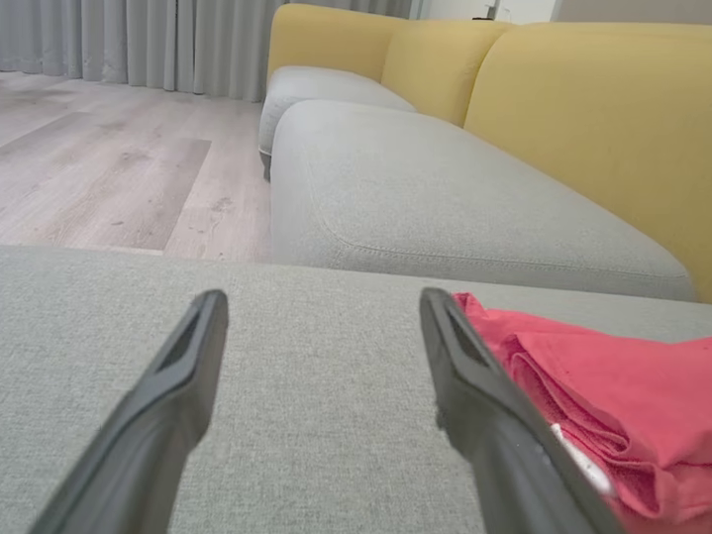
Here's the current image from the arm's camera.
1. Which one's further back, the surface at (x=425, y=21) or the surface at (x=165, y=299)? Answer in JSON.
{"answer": "surface at (x=425, y=21)"}
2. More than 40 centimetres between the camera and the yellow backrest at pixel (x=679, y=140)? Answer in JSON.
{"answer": true}
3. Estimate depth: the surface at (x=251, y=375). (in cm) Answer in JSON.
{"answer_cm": 26}
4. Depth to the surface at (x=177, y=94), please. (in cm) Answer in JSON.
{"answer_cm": 321}
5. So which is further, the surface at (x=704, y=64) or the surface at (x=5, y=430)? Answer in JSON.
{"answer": "surface at (x=704, y=64)"}
